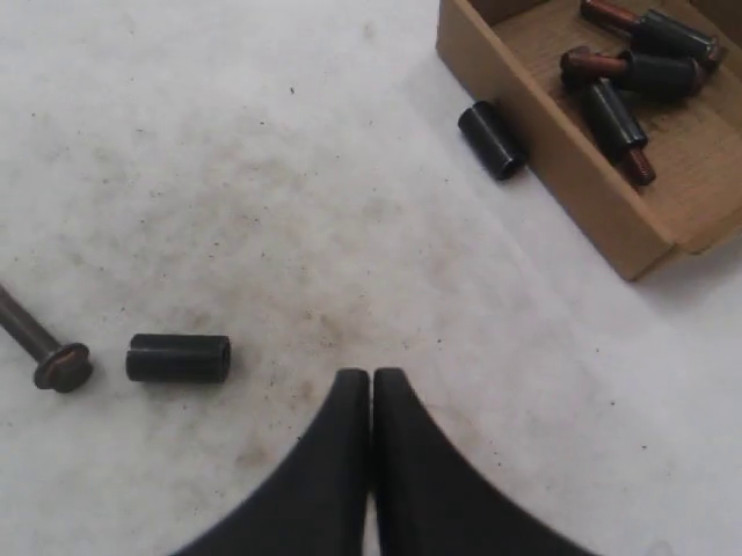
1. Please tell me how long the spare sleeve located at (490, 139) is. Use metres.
0.04 m
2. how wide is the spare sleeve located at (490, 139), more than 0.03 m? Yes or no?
no
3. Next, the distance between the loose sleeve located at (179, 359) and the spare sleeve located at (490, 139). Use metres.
0.16 m
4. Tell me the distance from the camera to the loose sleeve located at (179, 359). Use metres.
0.21 m
